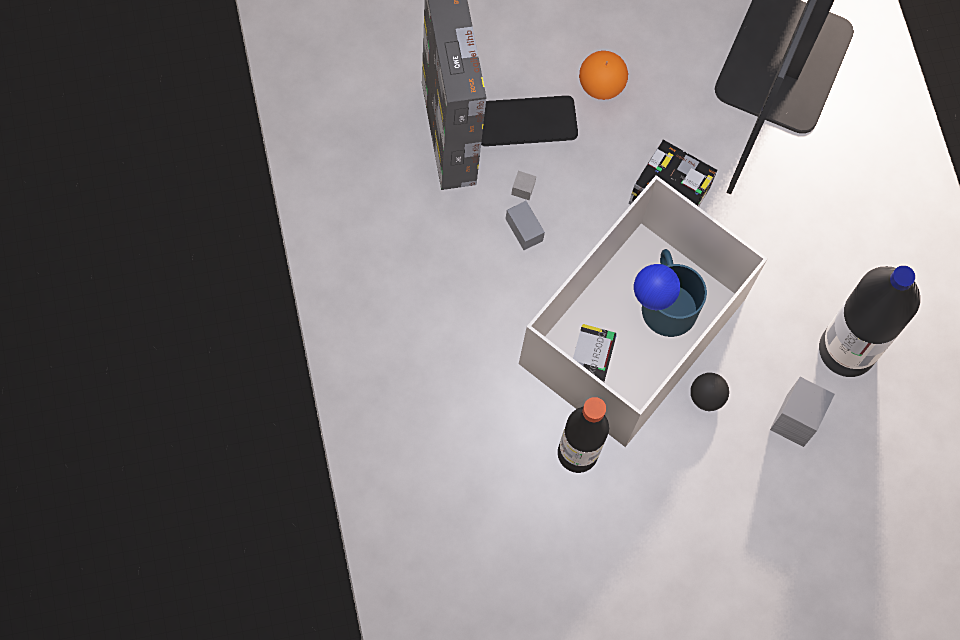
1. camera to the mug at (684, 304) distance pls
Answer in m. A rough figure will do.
roughly 2.7 m
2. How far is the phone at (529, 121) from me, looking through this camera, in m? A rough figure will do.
roughly 2.8 m
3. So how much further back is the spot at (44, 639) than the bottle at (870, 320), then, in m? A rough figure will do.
roughly 0.7 m
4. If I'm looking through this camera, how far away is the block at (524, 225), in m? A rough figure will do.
roughly 2.7 m
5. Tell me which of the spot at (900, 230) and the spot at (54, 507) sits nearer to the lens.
the spot at (900, 230)
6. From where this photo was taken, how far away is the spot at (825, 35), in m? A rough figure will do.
roughly 2.8 m
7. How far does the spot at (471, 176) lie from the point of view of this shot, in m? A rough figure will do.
roughly 2.7 m
